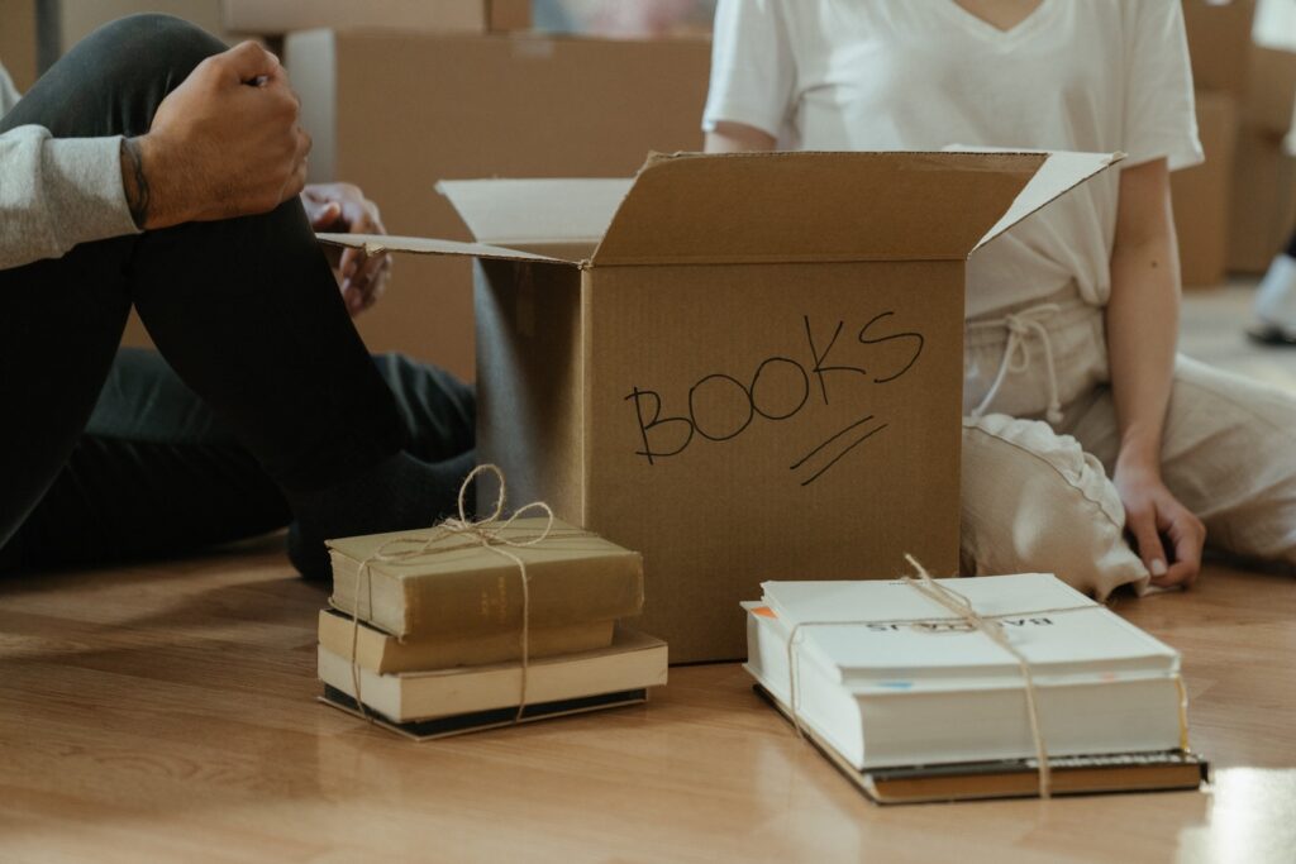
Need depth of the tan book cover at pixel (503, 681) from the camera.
Approximately 1.545 metres.
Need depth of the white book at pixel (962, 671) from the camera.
Approximately 1.437 metres.
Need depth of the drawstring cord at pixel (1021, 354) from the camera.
Approximately 1.995 metres.
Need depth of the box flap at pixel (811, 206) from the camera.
Approximately 1.613 metres.
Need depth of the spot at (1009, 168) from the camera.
Approximately 1.610 metres.
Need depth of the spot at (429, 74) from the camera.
Approximately 2.572 metres.
